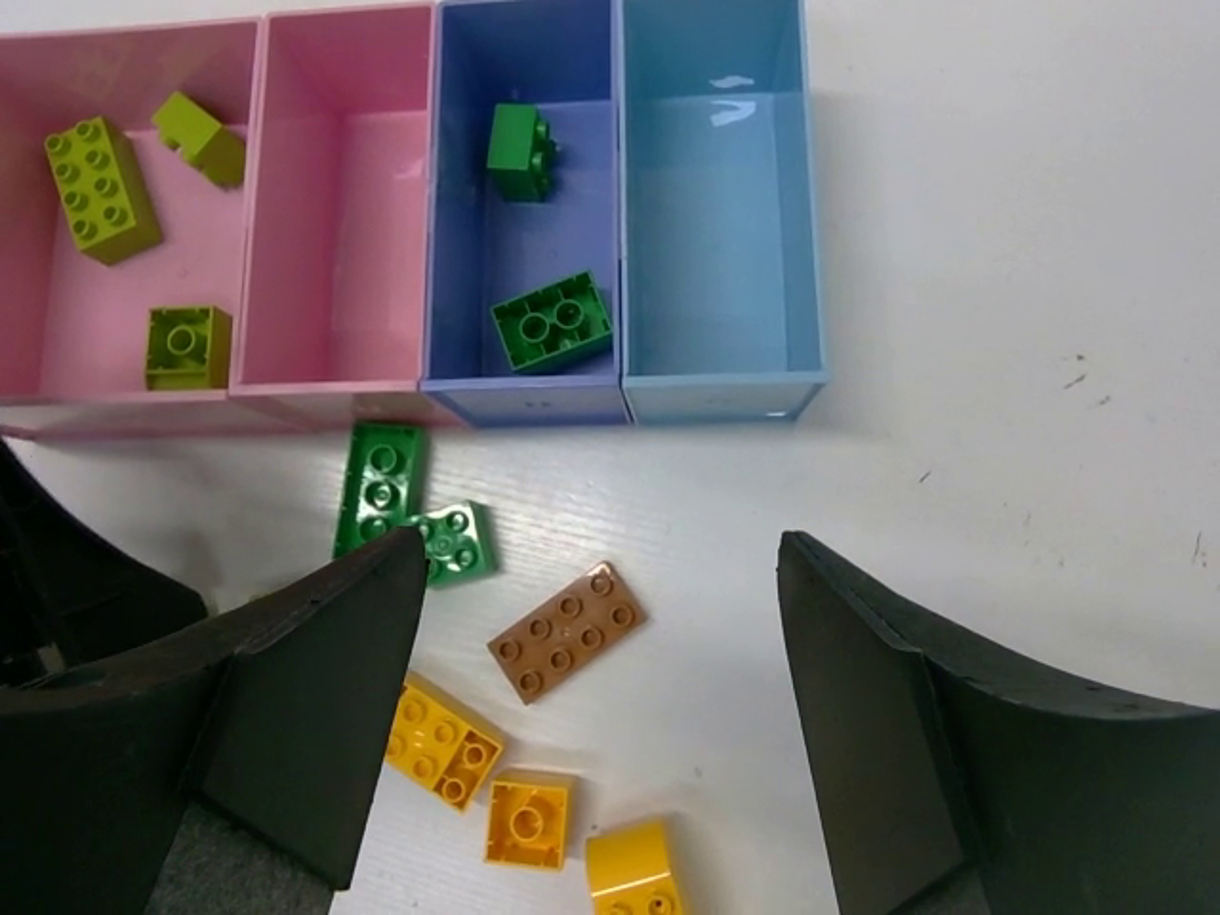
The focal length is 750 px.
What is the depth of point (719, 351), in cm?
34.3
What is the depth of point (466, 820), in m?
0.319
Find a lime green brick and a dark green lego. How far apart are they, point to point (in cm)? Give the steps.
Lime green brick: at (100, 180), depth ≈ 35.9 cm
Dark green lego: at (523, 151), depth ≈ 33.0 cm
Difference across the image ≈ 21.0 cm
Depth difference = 35.9 − 33.0 = 2.9 cm
Distance = √(difference across the image² + depth difference²) = √(21.0² + 2.9²) = 21.2 cm
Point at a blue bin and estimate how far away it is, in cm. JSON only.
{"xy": [721, 304], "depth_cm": 34.7}
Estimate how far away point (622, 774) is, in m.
0.317
